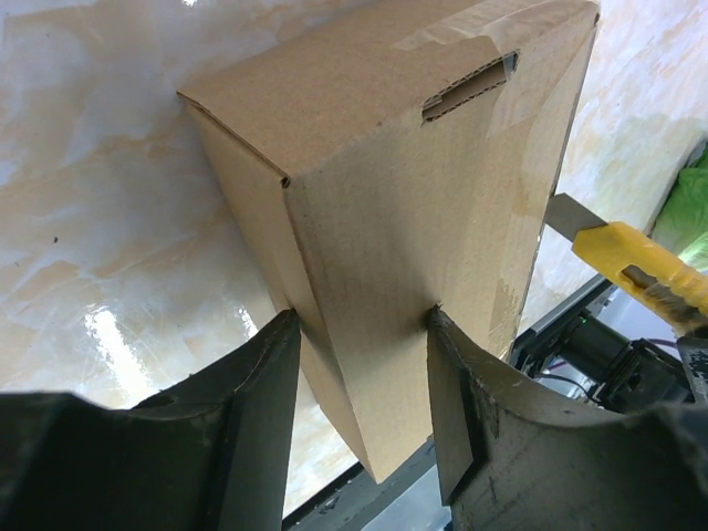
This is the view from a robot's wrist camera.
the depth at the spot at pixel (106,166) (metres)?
About 0.101 m.
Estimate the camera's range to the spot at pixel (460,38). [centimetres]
About 9.6 cm.
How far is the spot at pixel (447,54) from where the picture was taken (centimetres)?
About 9.2 cm.
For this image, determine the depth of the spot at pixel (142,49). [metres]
About 0.093 m.
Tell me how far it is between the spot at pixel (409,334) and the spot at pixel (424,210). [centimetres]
About 4.9 cm.
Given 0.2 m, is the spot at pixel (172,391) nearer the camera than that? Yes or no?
Yes.
